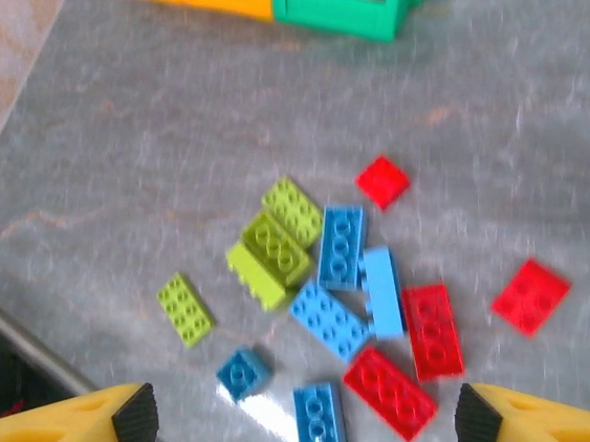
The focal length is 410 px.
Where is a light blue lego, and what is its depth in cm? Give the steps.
Pixel: (322, 434)
Opposite edges: (298, 433), (344, 427)
Apparent size = sqrt((344 - 298)**2 + (433 - 427)**2) = 46 px
True size ~ 3.5 cm
Depth = focal length * true size / apparent size = 410 * 3.5 / 46 = 31.2 cm
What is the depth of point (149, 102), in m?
0.462
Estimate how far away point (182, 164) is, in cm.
42.6
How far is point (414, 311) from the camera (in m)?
0.299
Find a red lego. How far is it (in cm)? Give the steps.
Pixel: (387, 390)
Opposite edges: (374, 409), (405, 376)
Apparent size = sqrt((405 - 374)**2 + (409 - 376)**2) = 45 px
True size ~ 3.3 cm
Depth = focal length * true size / apparent size = 410 * 3.3 / 45 = 30.1 cm
